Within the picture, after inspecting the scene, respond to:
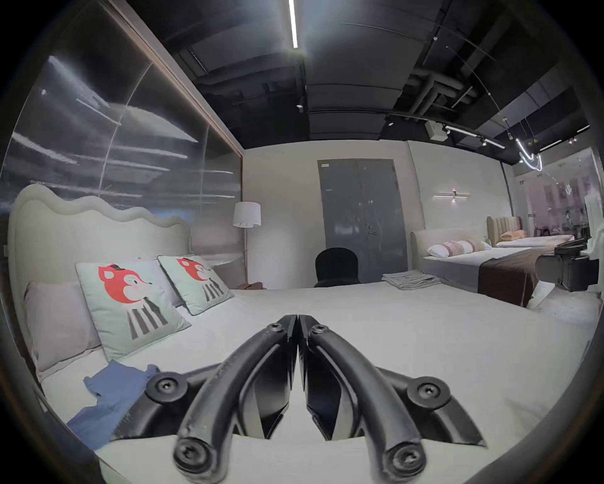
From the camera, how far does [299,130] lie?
2931mm

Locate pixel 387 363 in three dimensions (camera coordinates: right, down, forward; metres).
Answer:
(0.212, 0.304, 0.348)

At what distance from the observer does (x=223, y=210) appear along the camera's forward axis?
2284 mm

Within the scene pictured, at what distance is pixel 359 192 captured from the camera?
285.4 cm

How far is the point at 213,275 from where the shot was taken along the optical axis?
3.501 feet

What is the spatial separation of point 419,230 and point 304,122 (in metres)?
2.920

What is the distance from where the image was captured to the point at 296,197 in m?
2.892

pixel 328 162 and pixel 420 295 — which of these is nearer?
pixel 420 295

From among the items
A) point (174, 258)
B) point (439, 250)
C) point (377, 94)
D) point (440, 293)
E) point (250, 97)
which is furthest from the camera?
point (250, 97)

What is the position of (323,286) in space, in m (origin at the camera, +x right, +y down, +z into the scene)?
(0.207, 0.441, 1.727)

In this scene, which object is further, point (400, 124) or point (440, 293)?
point (400, 124)

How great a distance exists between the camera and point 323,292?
1.135 meters

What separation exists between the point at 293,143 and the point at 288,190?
921 millimetres

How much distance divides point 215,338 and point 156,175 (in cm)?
132.6

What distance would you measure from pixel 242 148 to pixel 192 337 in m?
3.217

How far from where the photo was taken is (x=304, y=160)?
2.914 meters

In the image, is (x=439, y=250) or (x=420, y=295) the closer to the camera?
(x=420, y=295)

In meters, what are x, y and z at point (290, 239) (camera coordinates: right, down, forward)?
(-0.188, -0.038, 2.852)

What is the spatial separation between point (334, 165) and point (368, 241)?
4.638 feet

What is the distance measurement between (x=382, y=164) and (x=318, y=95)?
65.80 inches

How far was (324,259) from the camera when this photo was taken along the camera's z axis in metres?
2.000

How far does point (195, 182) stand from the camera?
1.632 m

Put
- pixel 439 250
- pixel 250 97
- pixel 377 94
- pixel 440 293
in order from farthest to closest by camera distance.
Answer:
pixel 250 97 > pixel 439 250 > pixel 377 94 > pixel 440 293
